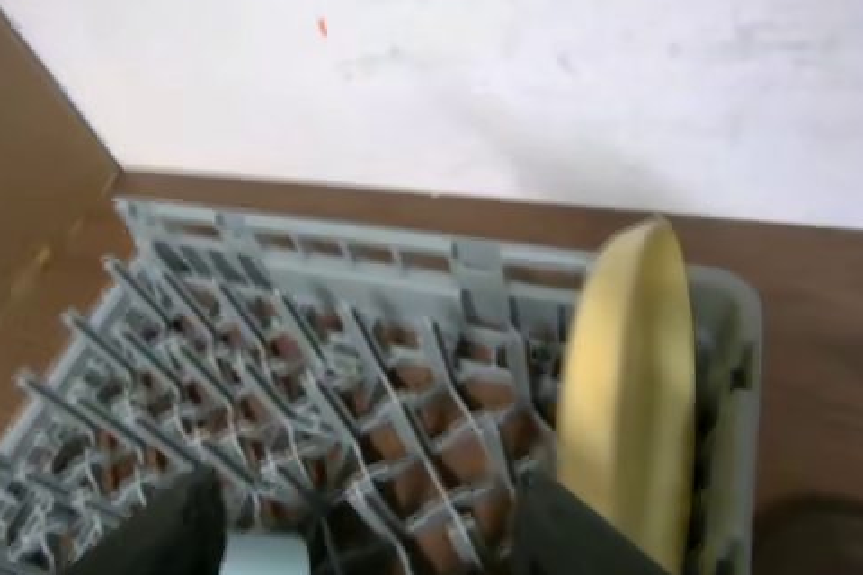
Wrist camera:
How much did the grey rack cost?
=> I can't tell the rack's price from a photo.
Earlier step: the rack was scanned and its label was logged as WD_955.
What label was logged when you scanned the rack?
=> WD_955
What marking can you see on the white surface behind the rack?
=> It has a small reddish-orange mark and some faint grey smudges.
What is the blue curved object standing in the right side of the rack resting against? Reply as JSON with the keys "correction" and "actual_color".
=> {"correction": "The curved object standing in the right side of the rack is not blue.", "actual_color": "yellow"}
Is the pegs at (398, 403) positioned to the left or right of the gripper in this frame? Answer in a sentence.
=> The lateral correction needed for the pegs at (398, 403) is to the right.
